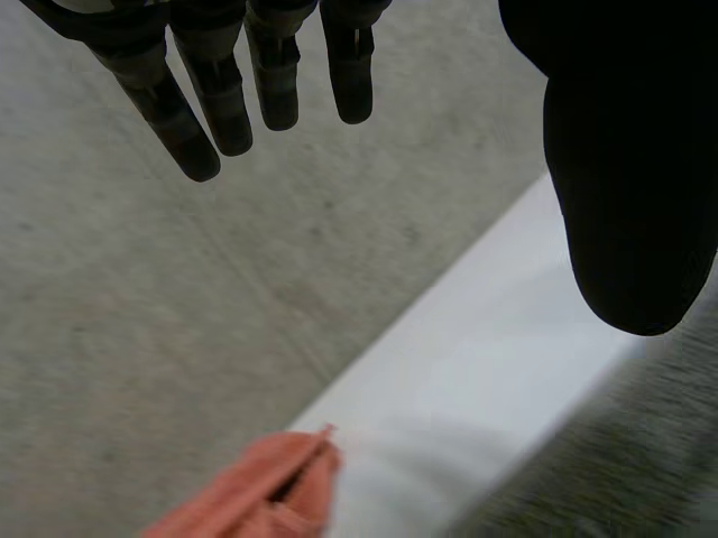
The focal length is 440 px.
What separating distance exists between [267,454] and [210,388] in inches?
5.39

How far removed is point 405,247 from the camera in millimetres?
586

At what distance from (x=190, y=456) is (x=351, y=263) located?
0.900 feet

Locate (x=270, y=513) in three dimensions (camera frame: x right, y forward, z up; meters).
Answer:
(-0.053, 0.259, -0.143)

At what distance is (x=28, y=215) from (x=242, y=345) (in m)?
0.237

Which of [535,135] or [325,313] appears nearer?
[325,313]

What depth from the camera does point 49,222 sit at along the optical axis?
0.417 m

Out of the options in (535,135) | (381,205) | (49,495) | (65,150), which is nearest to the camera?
(49,495)

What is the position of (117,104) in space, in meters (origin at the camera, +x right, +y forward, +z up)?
(-0.258, 0.464, 0.179)

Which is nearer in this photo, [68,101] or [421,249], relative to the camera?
[68,101]

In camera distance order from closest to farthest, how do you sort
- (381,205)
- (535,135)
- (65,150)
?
(65,150)
(381,205)
(535,135)

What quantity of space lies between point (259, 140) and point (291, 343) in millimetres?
244

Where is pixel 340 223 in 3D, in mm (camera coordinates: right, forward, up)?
(-24, 551, 61)

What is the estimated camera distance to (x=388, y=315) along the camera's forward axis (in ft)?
1.825

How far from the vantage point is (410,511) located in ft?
0.731

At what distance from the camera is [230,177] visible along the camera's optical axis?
1.646 ft

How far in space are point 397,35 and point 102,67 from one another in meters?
0.402

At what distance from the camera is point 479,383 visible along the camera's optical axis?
287 millimetres

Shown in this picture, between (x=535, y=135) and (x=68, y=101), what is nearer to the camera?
(x=68, y=101)

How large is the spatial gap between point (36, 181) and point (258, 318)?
0.825 feet

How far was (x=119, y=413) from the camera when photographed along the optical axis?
16.21 inches

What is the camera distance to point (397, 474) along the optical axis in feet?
0.844

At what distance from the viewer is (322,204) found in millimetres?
546
